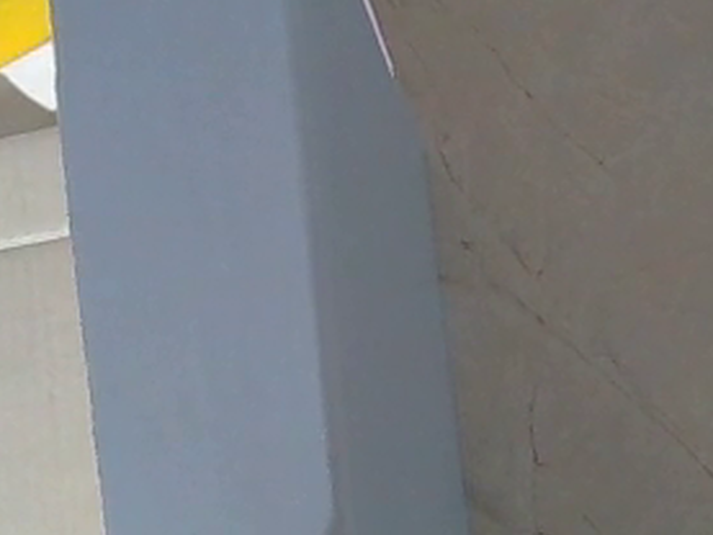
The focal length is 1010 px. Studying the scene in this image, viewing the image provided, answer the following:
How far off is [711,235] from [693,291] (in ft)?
0.040

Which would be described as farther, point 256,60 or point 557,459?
point 557,459

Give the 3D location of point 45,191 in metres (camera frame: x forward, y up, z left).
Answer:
(0.252, 0.019, 0.077)

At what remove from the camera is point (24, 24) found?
138 mm

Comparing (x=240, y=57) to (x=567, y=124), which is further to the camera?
(x=567, y=124)

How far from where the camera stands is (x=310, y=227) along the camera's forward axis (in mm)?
96

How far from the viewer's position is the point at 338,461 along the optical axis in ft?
0.300

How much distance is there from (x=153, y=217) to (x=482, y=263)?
5.17 inches

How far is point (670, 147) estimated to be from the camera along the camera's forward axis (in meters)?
0.219

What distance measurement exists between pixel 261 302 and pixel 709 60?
0.158m

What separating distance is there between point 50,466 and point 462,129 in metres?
0.124

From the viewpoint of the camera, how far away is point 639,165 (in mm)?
220

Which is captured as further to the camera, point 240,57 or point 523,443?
point 523,443

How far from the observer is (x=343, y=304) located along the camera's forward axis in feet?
0.325

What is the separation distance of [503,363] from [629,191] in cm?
4.5

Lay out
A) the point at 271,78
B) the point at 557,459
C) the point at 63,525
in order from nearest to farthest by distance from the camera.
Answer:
the point at 271,78
the point at 557,459
the point at 63,525

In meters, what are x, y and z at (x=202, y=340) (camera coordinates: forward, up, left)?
(0.097, -0.007, 0.015)

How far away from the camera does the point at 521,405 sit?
0.705ft

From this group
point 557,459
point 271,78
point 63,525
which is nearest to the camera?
point 271,78

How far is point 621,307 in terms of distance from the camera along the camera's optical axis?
0.215 meters

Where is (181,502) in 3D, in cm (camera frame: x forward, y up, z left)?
(9.5, -2.3, 1.7)

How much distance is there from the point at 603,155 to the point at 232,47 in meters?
0.138

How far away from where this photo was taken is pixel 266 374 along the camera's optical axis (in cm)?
9.5
